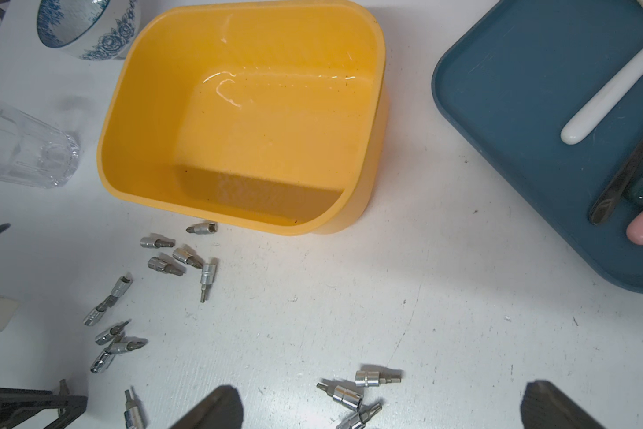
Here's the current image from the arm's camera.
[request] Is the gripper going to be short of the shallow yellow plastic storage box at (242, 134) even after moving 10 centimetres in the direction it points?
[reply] yes
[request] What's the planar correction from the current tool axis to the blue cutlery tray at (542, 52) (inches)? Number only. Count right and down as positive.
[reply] (5.7, -3.7)
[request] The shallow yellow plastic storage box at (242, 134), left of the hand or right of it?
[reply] left
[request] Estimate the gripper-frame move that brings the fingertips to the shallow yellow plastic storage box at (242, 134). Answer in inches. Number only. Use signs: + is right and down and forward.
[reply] (-4.5, -1.1, 9.2)
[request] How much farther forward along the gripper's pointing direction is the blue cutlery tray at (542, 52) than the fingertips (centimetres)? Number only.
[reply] 20.6
